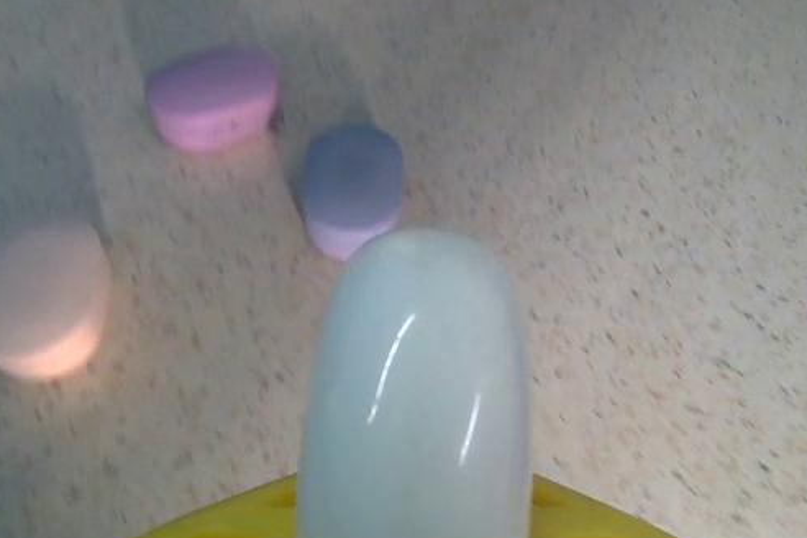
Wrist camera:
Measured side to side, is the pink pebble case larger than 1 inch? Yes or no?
yes
